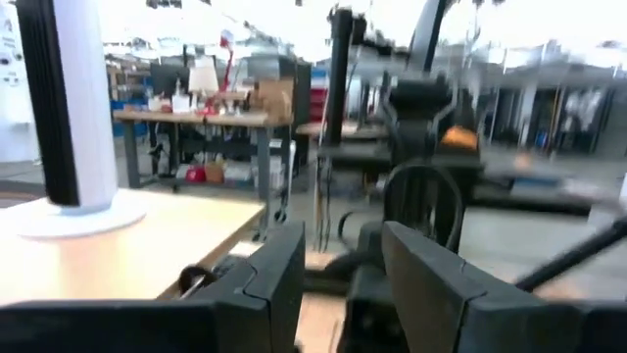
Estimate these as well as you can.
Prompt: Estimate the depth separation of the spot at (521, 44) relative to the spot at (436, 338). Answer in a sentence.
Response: Depth difference is 4.21 m.

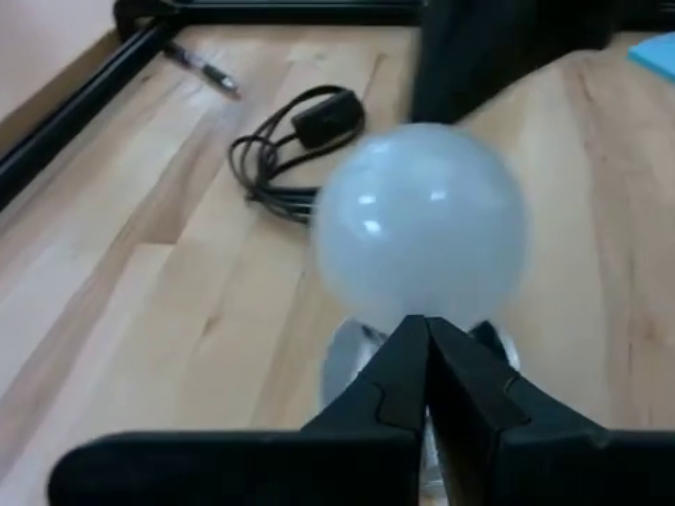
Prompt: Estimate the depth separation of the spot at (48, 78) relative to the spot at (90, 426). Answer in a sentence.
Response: Depth difference is 0.24 m.

